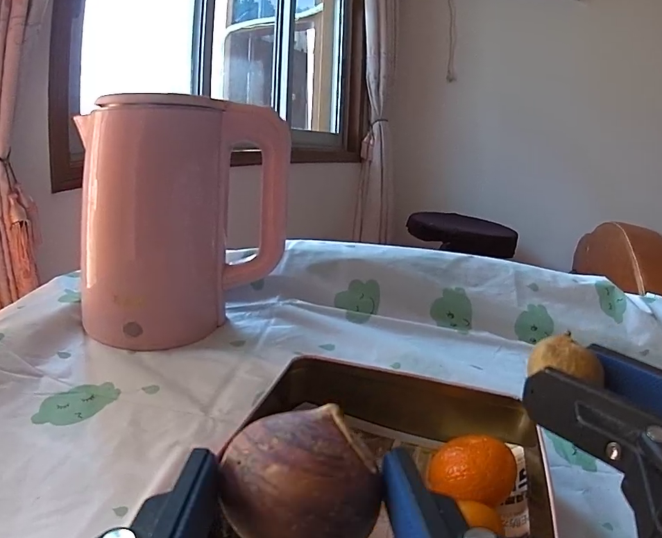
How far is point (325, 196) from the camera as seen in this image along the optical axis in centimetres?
216.3

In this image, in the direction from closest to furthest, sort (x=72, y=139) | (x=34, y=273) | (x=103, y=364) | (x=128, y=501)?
(x=128, y=501)
(x=103, y=364)
(x=34, y=273)
(x=72, y=139)

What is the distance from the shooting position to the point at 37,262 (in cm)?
75.3

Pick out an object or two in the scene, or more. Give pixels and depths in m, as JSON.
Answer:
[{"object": "brown fruit", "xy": [299, 498], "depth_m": 0.094}, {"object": "tin", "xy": [402, 387], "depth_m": 0.243}]

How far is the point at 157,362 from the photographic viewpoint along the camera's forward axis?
1.033 ft

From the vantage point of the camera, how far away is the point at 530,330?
41.0cm

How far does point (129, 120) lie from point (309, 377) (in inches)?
9.37

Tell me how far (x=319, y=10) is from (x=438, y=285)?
2.177 meters

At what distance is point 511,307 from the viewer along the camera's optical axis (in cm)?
41.7

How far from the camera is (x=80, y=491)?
0.175m

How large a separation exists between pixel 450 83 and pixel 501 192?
2.416 feet

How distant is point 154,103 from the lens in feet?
0.960

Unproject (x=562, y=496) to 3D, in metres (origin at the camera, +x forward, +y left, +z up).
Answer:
(0.200, -0.144, -0.128)

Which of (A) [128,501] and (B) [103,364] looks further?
(B) [103,364]

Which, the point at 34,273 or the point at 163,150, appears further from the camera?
the point at 34,273

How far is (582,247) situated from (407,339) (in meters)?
1.973

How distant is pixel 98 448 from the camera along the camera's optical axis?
210mm

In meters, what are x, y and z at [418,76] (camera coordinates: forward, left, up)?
(2.455, -0.554, 1.231)
